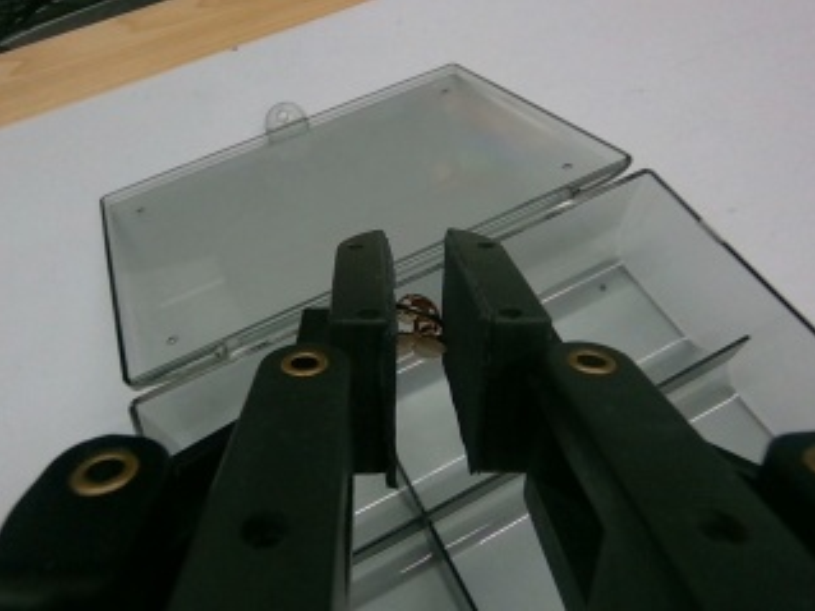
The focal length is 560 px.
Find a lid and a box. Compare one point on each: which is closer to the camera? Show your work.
Lid: at (343, 203), depth ≈ 24.4 cm
Box: at (652, 290), depth ≈ 20.8 cm
Comparison: 20.8 < 24.4
Answer: box
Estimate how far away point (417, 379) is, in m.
0.201
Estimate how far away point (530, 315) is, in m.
0.082
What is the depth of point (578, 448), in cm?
6.6
